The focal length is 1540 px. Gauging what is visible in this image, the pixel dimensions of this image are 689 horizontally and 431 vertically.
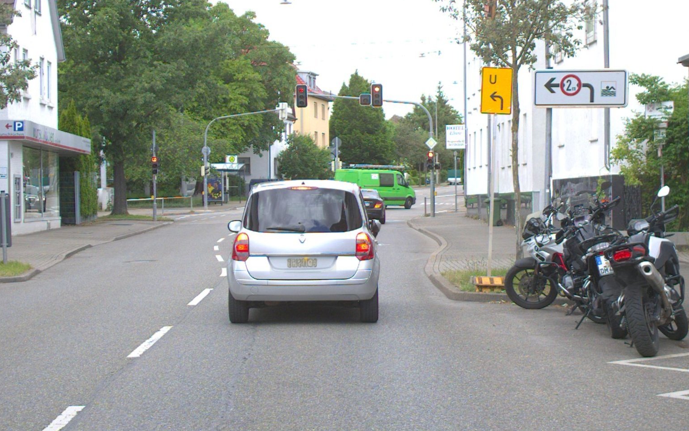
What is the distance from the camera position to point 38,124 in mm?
47504

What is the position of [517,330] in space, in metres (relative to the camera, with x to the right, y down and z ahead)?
(1.85, 1.22, 16.49)

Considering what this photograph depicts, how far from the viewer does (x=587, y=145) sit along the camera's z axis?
37.5 m

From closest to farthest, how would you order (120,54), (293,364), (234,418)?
1. (234,418)
2. (293,364)
3. (120,54)

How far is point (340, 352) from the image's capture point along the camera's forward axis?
14.2m

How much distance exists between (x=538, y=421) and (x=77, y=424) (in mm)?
3003

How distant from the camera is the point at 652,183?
30819mm

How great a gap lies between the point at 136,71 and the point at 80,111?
1048 cm

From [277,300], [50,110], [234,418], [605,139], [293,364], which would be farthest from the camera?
[50,110]

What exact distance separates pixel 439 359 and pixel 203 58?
61193 millimetres

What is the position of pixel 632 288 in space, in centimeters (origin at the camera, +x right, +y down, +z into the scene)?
(249, 63, 1337)

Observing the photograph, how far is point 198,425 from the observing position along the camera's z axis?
32.6 ft

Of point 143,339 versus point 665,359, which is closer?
point 665,359

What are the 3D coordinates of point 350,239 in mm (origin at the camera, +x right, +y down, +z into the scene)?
(63, 252, 16240)

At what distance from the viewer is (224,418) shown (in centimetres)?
1009

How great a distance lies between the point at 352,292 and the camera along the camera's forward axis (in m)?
16.0

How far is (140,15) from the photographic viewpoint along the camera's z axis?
238 feet

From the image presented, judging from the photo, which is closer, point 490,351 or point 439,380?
point 439,380

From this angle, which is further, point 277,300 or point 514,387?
point 277,300

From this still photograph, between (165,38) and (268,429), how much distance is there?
65.8 meters

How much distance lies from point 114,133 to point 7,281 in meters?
47.6

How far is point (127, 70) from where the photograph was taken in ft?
236

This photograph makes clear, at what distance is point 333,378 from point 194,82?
61.2 metres
